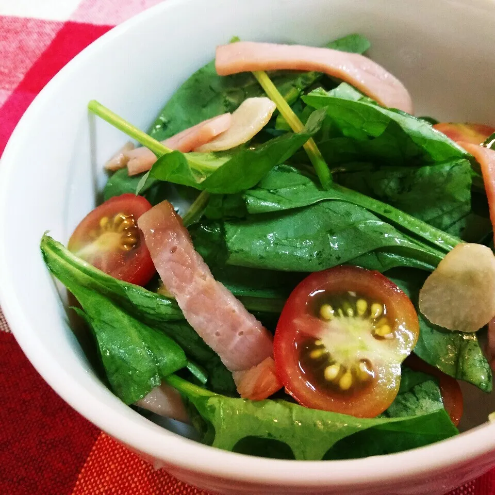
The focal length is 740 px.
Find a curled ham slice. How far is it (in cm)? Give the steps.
Location: (318, 63)
Opposite edges: (218, 47), (410, 95)
Apparent size = √((410 - 218)² + (95 - 47)²) = 198 px
True size ≈ 4.7 cm
Depth = focal length · true size / apparent size = 740 · 4.7 / 198 = 17.6 cm
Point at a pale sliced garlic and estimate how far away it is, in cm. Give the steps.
Location: (243, 125)
Opposite edges: (201, 151), (271, 101)
Apparent size = √((271 - 201)² + (151 - 101)²) = 86 px
True size ≈ 1.9 cm
Depth = focal length · true size / apparent size = 740 · 1.9 / 86 = 16.3 cm
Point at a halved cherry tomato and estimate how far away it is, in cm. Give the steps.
Location: (345, 341)
Opposite edges: (321, 408), (368, 270)
Apparent size = √((368 - 321)² + (408 - 270)²) = 146 px
True size ≈ 2.8 cm
Depth = focal length · true size / apparent size = 740 · 2.8 / 146 = 14.2 cm
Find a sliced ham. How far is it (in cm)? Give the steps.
Location: (202, 292)
Opposite edges: (145, 213), (266, 396)
Apparent size = √((266 - 145)² + (396 - 213)²) = 219 px
True size ≈ 4.4 cm
Depth = focal length · true size / apparent size = 740 · 4.4 / 219 = 14.9 cm
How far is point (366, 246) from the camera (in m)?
0.149
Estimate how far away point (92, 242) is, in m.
0.164
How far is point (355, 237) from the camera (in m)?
0.150
